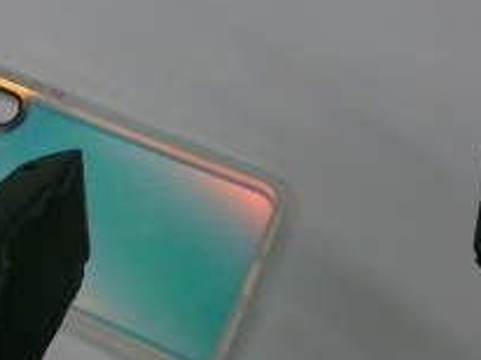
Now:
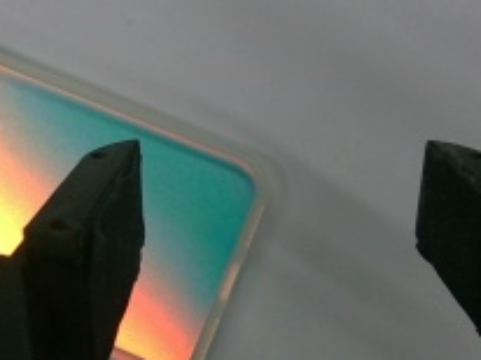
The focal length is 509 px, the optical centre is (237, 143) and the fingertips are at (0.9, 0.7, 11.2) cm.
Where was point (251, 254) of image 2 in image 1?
[271, 259]
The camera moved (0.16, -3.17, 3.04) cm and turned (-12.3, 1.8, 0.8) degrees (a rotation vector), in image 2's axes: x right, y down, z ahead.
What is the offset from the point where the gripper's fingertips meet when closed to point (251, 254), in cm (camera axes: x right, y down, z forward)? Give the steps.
Same point in image 1: (271, 259)
Lens distortion: small
Corrected for the turn = (271, 259) rotated by (12.3, -1.8, -0.8) degrees = (255, 147)
Disparity in y = 147 - 254 = -107 px
Pixels from centre = 147 - 143 = 4 px
Depth = (focal length × move down - pixels from centre × move ahead) / disparity = (509 × (-3.17) - 4 × 3.04) / (-107) = (-1613.53 - 12.16) / (-107) = -1625.69 / (-107) = 15.2 cm
Right of the camera = (x - centre x) × depth / focal length = (251 - 237) × 15.2 / 509 = 0.4 cm
Down from the camera = (y - centre y) × depth / focal length = (254 - 143) × 15.2 / 509 = 3.3 cm
Offset = (right, down, depth) - fingertips = (0.4, 3.3, 15.2) - (0.9, 0.7, 11.2) = (-0.5, 2.6, 4.0) cm
Between the fingers? no
